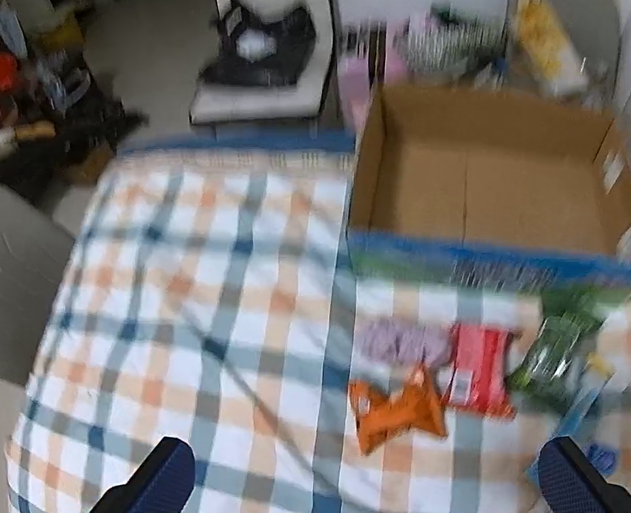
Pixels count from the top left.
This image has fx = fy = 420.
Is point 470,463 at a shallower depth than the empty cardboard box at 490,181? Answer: Yes.
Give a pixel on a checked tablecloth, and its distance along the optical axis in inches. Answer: 240,370, 19.1 inches
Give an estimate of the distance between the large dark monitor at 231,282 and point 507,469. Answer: Not in this picture.
